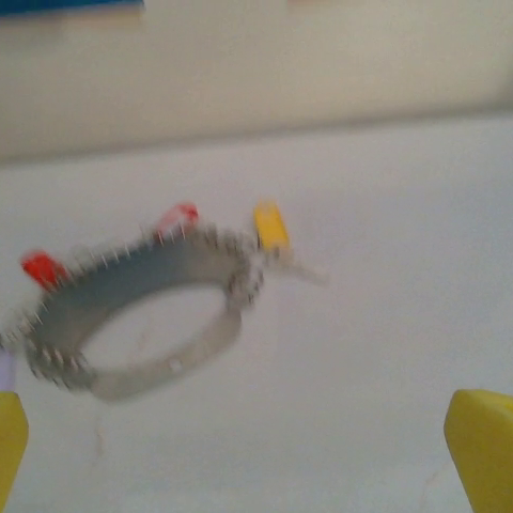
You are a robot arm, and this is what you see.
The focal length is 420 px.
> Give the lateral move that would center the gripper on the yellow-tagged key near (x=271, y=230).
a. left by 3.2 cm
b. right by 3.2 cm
b
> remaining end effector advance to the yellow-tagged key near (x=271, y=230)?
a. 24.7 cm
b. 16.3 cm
a
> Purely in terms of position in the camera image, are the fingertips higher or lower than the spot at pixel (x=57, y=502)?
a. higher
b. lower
a
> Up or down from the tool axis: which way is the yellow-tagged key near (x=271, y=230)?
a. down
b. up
a
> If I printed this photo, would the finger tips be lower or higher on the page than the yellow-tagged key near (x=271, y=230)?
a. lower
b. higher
a
